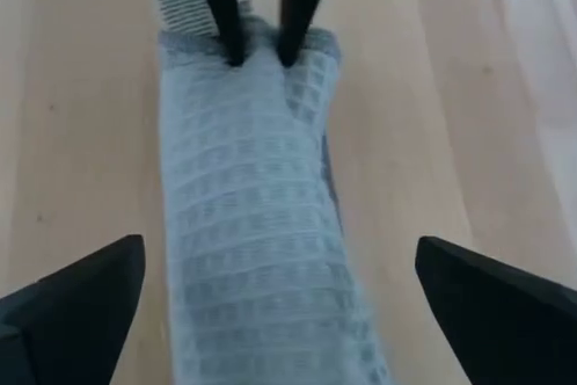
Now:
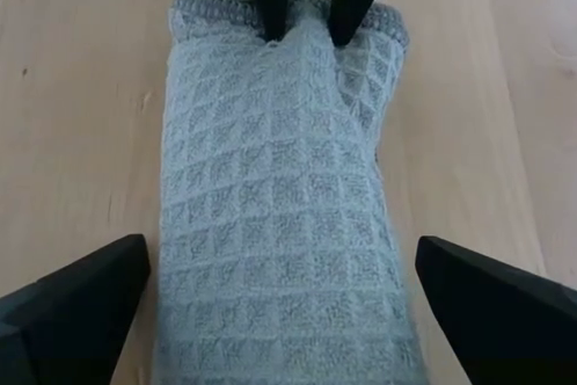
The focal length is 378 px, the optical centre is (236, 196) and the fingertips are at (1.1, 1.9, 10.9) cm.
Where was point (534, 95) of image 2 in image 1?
[461, 91]
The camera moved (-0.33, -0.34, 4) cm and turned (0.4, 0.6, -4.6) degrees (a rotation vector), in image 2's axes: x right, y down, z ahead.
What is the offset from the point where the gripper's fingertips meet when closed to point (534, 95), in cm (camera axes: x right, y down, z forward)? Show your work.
In image 1: (461, 91)
Lens distortion: small
With the camera's turn undone = (461, 91) rotated by (-0.4, -0.6, 4.6) degrees = (463, 113)
Parallax in x = 463 - 534 = -71 px
Pixels from centre = 463 - 236 = 227 px
Depth = (focal length · move right - pixels from centre · move ahead) / parallax = (378 · (-0.33) - 227 · 4) / (-71) = (-124.74 - 908) / (-71) = -1032.74 / (-71) = 14.5 cm
Right of the camera ≈ 11.6 cm
Down from the camera ≈ -3.9 cm
Offset = (right, down, depth) - fingertips = (11.6, -3.9, 14.5) - (1.1, 1.9, 10.9) = (10.5, -5.8, 3.6) cm
Between the fingers? no
